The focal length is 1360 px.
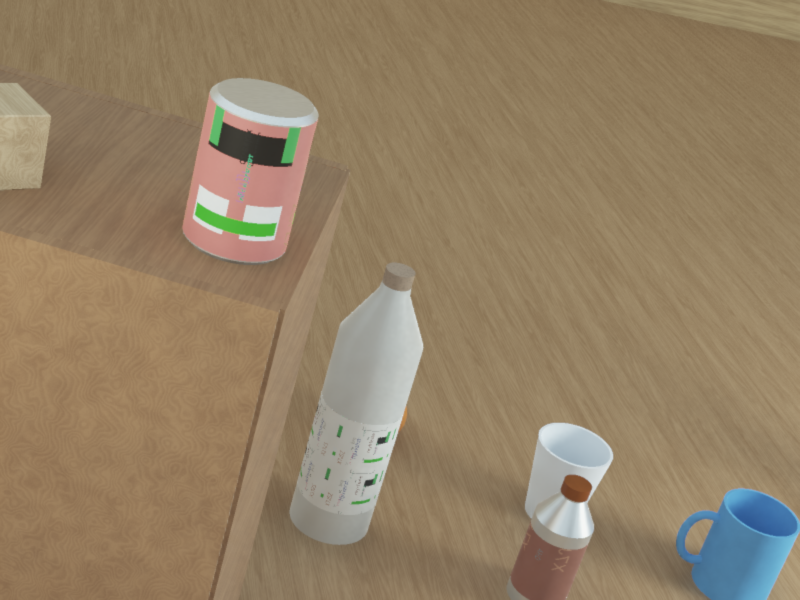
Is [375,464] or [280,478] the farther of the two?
[280,478]

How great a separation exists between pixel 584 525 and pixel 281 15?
196.9 centimetres

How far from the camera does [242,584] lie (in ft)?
4.366

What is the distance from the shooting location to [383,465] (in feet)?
4.675

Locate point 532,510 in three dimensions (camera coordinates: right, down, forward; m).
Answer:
(0.154, 0.244, 1.581)

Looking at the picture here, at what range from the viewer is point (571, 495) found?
1.385 metres

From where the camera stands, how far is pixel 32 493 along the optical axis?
975 millimetres

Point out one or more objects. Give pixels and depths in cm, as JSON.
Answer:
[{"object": "mug", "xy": [741, 548], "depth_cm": 149.9}, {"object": "can", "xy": [249, 170], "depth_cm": 89.7}]

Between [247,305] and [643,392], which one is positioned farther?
[643,392]

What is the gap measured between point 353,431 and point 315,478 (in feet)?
0.254

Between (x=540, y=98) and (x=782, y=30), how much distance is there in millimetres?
1536

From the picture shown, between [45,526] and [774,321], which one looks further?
[774,321]

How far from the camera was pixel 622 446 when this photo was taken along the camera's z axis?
1786 mm

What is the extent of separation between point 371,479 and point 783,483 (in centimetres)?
66.6

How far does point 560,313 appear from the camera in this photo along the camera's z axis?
6.866ft

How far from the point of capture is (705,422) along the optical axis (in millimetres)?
1903

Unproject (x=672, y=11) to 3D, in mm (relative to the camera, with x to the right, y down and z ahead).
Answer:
(827, -876, 4142)

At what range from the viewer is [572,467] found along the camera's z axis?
1524 millimetres
